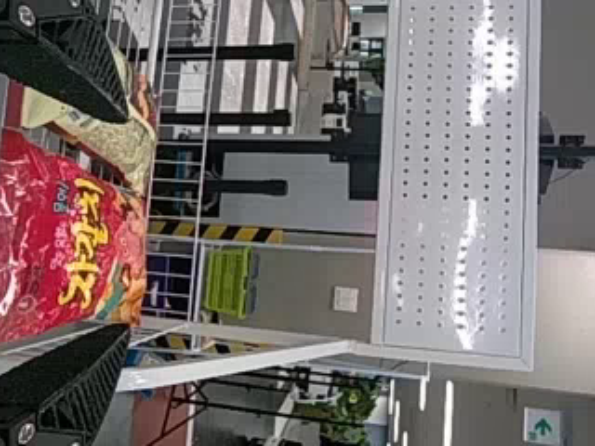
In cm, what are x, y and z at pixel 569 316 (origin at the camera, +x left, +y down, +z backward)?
(-131.7, 45.4, -196.8)

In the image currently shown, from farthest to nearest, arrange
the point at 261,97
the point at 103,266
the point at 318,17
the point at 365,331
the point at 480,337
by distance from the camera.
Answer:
the point at 318,17
the point at 261,97
the point at 365,331
the point at 480,337
the point at 103,266

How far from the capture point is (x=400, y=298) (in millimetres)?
504

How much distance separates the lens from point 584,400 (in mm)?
2518

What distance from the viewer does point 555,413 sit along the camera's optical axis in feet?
8.98

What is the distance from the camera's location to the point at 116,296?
1.454 feet

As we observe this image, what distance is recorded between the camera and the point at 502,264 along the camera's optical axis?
0.49m

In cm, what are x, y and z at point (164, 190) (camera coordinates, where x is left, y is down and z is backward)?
(73.6, -18.0, -221.4)

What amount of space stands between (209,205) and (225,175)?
20.0cm

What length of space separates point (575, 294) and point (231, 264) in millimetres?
1672

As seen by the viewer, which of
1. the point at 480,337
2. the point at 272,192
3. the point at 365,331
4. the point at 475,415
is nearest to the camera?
the point at 480,337

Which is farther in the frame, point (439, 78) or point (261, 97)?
point (261, 97)

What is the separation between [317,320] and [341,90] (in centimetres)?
802.3

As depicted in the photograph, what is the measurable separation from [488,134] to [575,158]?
1078 millimetres

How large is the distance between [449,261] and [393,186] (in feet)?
0.38

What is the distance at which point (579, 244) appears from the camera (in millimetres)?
2612

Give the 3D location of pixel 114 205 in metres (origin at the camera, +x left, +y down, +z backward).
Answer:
(0.204, -0.020, -0.444)

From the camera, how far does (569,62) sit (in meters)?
2.86

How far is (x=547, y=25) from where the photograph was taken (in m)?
2.93

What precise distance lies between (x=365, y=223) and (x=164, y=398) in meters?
1.73

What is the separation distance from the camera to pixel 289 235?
7.467ft

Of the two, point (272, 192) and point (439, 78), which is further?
point (272, 192)
